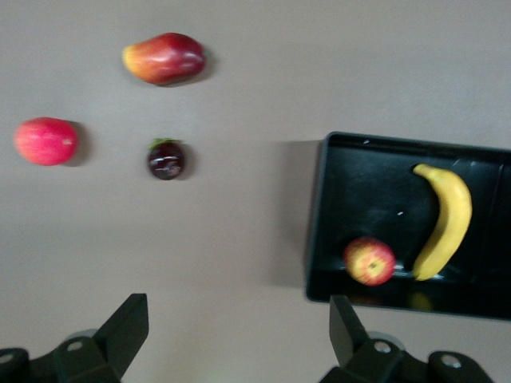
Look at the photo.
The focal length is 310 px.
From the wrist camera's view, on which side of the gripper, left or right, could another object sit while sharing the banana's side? Right.
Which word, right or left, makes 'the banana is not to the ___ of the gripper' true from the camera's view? Left.
